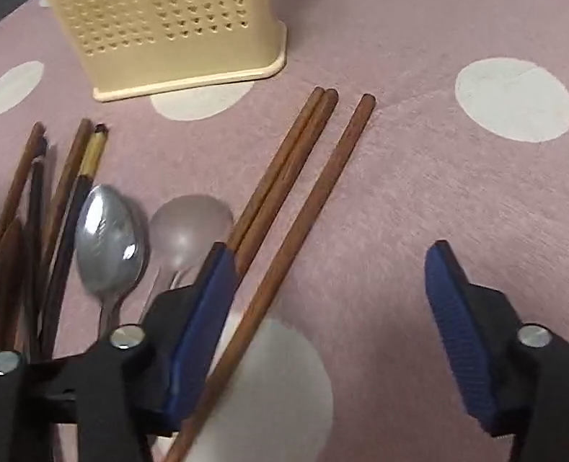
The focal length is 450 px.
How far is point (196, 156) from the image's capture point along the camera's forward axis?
22.7 cm

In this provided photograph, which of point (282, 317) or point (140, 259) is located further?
point (140, 259)

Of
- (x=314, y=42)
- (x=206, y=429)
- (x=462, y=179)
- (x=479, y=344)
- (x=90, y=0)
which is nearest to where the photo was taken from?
(x=479, y=344)

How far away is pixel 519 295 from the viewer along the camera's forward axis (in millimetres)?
154

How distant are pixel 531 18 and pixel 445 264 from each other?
0.248 m

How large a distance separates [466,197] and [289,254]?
0.081m

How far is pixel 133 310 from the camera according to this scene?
0.600 feet

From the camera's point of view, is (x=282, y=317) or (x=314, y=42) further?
(x=314, y=42)

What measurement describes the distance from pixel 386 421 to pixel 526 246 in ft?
0.297

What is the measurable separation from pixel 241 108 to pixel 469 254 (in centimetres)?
14.7

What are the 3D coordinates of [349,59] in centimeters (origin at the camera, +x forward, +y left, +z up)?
(25.2, -3.9, 10.3)

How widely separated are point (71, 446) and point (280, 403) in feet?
0.293

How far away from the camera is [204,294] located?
9.9cm

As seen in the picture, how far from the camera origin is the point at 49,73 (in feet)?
1.039

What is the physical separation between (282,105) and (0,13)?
878 mm

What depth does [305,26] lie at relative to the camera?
281mm

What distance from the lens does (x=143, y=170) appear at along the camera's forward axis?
0.229 metres

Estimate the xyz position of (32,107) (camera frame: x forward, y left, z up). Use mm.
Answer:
(292, 197, 83)

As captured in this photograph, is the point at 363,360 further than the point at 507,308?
Yes

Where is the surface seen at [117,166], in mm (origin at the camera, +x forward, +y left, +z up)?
(235, 94, 32)

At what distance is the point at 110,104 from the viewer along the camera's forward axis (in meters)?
0.272

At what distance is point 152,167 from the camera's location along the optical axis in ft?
0.753

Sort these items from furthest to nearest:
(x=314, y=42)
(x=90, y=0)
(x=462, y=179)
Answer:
(x=314, y=42), (x=90, y=0), (x=462, y=179)
